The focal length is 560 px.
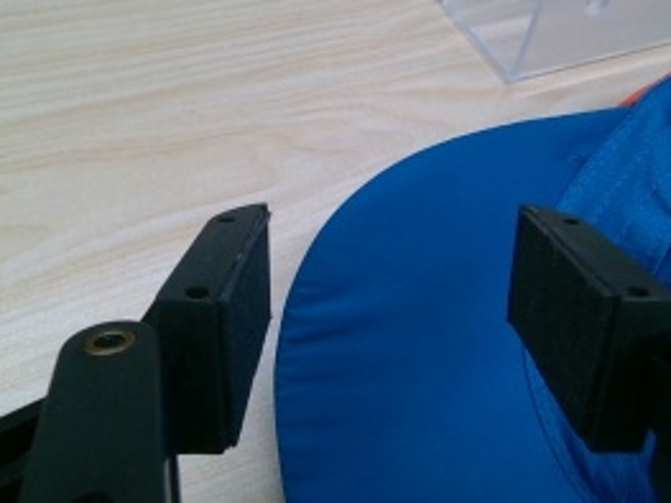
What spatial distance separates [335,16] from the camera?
24.6 centimetres

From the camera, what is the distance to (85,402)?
64mm

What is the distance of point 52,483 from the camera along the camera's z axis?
5.3 cm

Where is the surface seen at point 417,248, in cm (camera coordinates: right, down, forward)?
(2.3, -0.1, 15.4)

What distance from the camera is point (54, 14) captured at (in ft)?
0.778

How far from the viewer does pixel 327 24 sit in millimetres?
243

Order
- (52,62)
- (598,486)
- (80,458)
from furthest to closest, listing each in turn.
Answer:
(52,62), (598,486), (80,458)

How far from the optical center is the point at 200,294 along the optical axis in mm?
82

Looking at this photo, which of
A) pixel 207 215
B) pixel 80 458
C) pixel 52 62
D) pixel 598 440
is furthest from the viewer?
pixel 52 62

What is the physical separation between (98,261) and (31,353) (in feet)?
0.105

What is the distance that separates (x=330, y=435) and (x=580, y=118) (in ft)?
0.365

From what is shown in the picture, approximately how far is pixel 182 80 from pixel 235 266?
15.4 cm

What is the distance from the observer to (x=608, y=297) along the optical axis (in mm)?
74

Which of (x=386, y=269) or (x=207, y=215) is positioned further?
(x=207, y=215)

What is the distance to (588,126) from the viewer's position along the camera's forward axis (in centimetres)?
15.6

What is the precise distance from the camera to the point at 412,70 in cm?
22.9

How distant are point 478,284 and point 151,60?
15.9cm

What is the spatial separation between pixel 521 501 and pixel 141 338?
0.351ft

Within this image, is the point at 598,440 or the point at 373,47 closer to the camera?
the point at 598,440

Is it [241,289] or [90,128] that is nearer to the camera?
[241,289]

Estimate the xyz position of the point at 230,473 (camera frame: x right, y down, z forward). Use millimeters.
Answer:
(-26, 55, 139)

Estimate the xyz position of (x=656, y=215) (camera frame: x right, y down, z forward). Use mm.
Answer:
(87, -10, 146)

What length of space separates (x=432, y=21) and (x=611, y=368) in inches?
8.31
